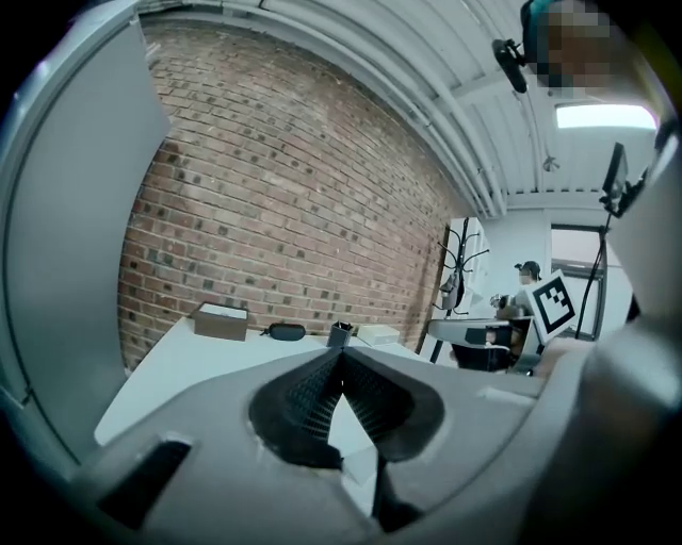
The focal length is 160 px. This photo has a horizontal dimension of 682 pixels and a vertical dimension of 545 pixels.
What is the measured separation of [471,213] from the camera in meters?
1.99

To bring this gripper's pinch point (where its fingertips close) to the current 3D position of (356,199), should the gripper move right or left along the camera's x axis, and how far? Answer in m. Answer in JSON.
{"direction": "right", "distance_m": 0.078}

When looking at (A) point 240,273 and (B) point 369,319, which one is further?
(B) point 369,319

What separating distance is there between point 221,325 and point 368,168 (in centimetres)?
112.2

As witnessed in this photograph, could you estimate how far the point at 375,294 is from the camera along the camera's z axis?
105.2 cm

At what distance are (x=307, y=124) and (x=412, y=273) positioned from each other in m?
1.26

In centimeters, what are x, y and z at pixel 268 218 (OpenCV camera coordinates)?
(-32.9, -22.0, 66.5)

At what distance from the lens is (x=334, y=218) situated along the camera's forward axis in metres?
0.83

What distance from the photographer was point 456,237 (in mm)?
1351

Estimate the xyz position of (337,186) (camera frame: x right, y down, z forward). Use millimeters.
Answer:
(-24, -444, 822)

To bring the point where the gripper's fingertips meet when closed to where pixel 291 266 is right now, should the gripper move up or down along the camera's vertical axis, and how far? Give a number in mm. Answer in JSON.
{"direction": "up", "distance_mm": 59}

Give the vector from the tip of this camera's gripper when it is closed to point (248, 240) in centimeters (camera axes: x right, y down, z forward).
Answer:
(-41.0, -17.4, 52.4)

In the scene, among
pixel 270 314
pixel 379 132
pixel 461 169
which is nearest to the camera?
pixel 270 314

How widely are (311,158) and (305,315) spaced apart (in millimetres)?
822

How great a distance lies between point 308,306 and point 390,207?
32.86 inches

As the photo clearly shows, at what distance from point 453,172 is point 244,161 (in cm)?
213.5

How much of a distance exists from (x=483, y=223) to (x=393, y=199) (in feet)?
7.48

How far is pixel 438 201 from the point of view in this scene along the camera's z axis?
4.570 ft

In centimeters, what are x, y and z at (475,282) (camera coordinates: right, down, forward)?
(136.0, 15.1, 135.1)

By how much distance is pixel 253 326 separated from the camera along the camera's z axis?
67.4 centimetres

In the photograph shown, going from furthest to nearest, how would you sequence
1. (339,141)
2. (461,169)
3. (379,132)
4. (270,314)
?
(461,169) > (379,132) > (339,141) > (270,314)

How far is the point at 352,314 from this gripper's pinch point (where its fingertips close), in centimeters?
89.1

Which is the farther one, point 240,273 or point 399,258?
point 399,258

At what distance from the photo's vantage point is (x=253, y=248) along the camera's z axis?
0.65m

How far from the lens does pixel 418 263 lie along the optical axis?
1281 mm

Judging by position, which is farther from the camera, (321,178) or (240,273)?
(321,178)

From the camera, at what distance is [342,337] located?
0.70m
